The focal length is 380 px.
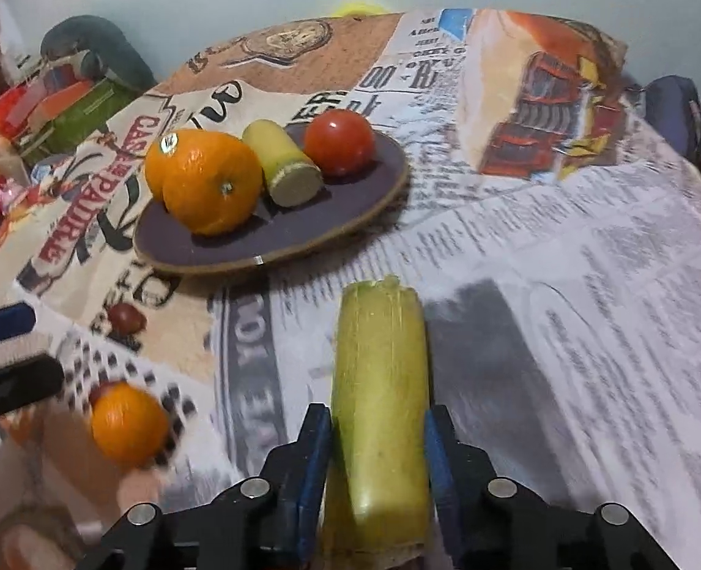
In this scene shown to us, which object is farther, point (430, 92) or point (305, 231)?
point (430, 92)

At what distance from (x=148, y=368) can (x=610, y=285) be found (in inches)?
9.63

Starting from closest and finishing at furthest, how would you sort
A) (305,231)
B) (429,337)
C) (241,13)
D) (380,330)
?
(380,330)
(429,337)
(305,231)
(241,13)

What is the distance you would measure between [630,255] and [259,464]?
0.694ft

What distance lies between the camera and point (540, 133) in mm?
251

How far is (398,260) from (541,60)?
296 mm

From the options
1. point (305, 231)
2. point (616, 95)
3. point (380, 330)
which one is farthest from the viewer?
point (616, 95)

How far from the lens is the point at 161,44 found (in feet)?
3.771

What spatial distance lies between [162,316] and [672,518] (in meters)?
0.274

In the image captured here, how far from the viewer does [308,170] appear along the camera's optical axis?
22.3cm

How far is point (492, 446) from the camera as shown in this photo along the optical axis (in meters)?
0.127

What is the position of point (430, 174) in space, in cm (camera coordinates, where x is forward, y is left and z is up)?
(23.8, -5.1, 7.4)

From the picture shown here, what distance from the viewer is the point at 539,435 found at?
125 millimetres

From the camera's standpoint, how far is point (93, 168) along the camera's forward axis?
36.4 cm

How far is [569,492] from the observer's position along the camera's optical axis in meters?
0.107

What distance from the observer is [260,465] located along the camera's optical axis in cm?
13.8

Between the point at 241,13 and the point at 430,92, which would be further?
the point at 241,13

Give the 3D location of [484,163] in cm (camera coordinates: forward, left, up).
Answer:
(23.6, -8.9, 8.4)

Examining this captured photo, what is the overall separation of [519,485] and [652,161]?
281mm

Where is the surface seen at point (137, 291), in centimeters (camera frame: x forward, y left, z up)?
(22.6, 14.3, -0.1)

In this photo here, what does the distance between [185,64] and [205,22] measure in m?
0.931

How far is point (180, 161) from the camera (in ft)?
0.662

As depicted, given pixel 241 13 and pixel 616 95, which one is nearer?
pixel 616 95
